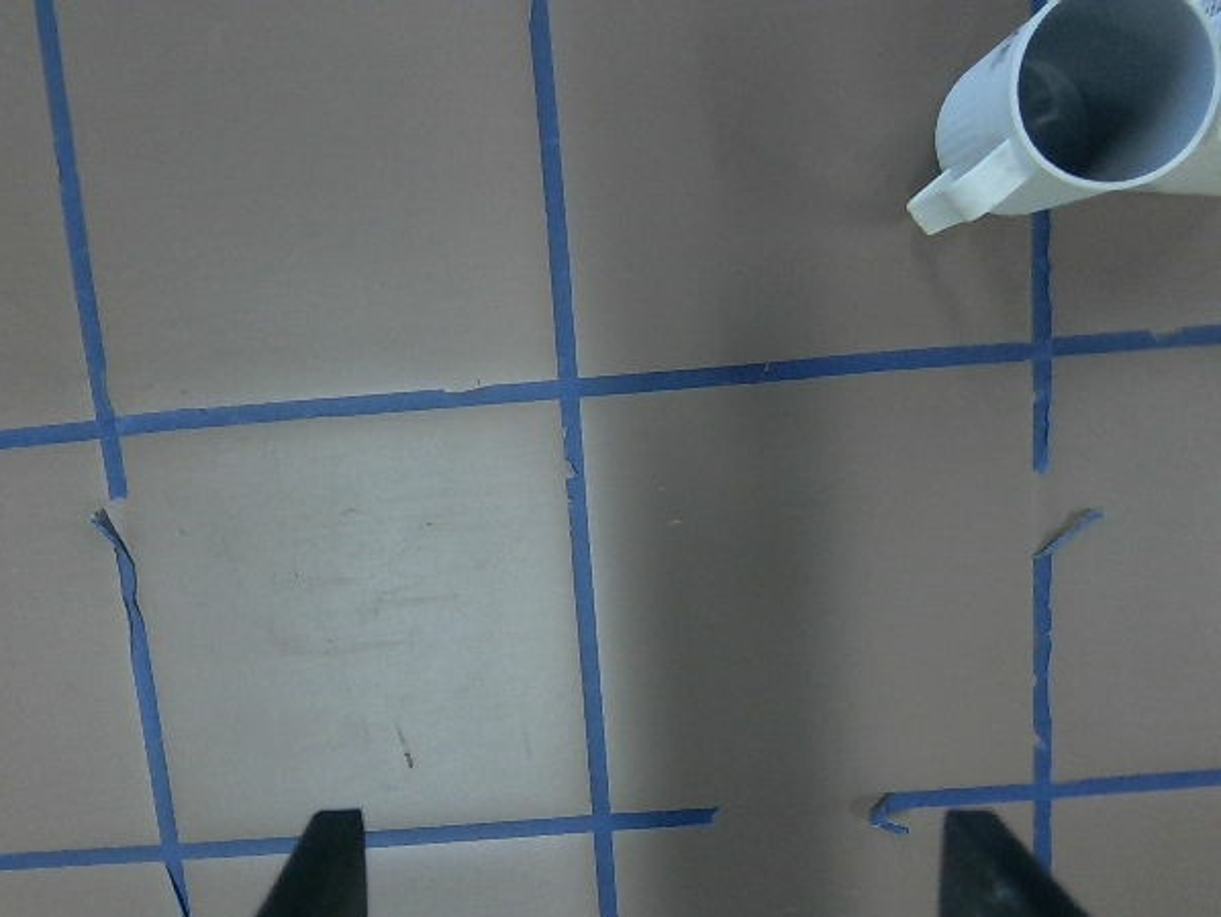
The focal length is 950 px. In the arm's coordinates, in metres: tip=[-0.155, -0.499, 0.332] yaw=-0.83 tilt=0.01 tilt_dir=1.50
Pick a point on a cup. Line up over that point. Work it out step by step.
Cup: pixel (1099, 92)
Spot straight below the gripper: (606, 536)
Offset right in the picture ≈ 0.235 m
Offset up in the picture ≈ 0.209 m
Picture right, in the arm's axes = (cos(yaw), sin(yaw)) = (cos(-0.83), sin(-0.83)) = (0.675, -0.738)
Picture up, in the arm's axes = (-sin(yaw), cos(yaw)) = (0.738, 0.675)
Move = offset right · picture right + offset up · picture up = 0.235 · (0.675, -0.738) + 0.209 · (0.738, 0.675) = (0.313, -0.032) m
New position = tip + move = (-0.155, -0.499) + (0.313, -0.032) = (0.158, -0.531) m
Length of the move = √(0.313² + (-0.032)²) = 0.315 m
Lined up already (within 0.02 m)? 0.315 ≥ 0.02, so no
